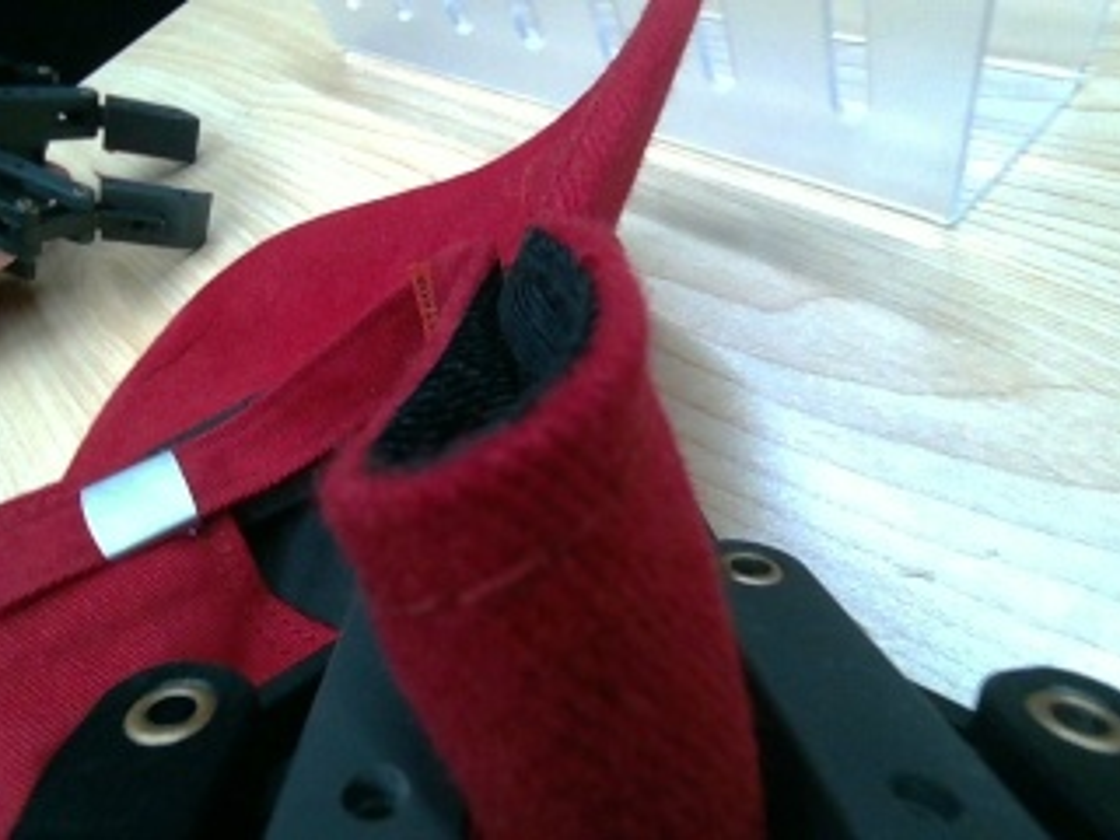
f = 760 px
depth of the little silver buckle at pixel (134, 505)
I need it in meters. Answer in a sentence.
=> From where the picture was taken, the little silver buckle at pixel (134, 505) is about 0.204 m away.
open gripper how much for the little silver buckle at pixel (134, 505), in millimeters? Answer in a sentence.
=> Measured across, the little silver buckle at pixel (134, 505) comes to 28 mm.
